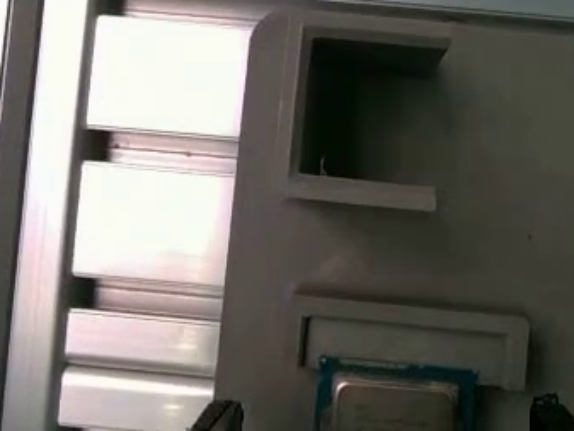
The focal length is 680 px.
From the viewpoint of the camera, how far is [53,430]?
0.193 meters

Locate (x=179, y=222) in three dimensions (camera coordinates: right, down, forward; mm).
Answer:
(-28, 1, 185)

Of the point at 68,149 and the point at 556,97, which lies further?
the point at 68,149

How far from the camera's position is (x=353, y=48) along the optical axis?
0.476 ft

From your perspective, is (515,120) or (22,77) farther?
(22,77)

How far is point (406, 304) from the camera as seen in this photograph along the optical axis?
0.173 meters

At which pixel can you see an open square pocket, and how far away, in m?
(356, 120), 0.172 m

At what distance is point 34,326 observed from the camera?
19.1 cm

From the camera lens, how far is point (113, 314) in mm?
189

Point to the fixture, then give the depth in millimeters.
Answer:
[569, 230], 168 millimeters

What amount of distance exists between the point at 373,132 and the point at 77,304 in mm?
93

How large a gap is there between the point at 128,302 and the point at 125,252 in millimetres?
14

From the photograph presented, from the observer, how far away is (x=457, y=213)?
17.1 cm

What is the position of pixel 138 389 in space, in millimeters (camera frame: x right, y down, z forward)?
(-39, 46, 189)

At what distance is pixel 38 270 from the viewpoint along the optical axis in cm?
19.0

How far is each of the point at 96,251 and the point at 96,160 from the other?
2.5 cm

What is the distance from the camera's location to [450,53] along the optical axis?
0.559 ft

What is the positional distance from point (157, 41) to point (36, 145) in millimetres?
43
